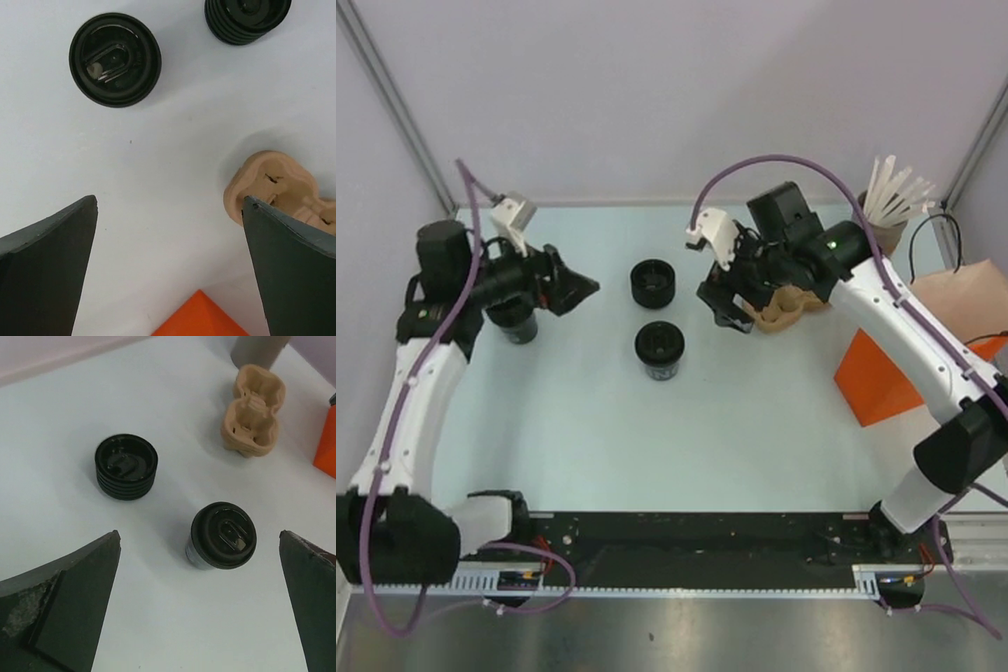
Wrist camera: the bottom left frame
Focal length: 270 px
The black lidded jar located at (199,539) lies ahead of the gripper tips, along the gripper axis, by 4.0 inches.
